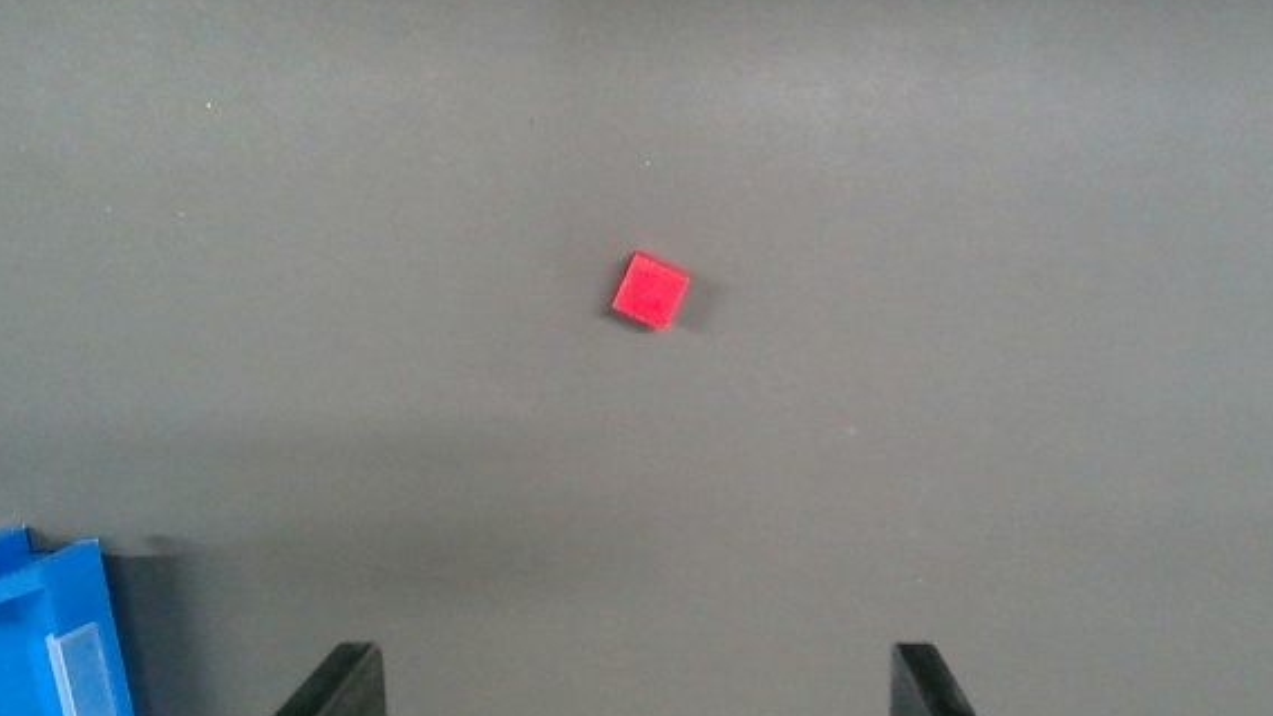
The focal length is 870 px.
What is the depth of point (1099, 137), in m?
0.56
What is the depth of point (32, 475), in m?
0.57
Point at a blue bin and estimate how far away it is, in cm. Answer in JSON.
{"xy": [12, 692], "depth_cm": 57.1}
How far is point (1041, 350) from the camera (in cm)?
58.0
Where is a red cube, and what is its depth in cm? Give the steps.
Position in the image: (652, 291)
Edge pixels: (637, 323), (664, 262)
Size in pixels = √((664 − 637)² + (323 − 262)²) = 67 px
True size ≈ 4.1 cm
Depth = focal length × true size ÷ size in pixels = 870 × 4.1 ÷ 67 = 53.2 cm
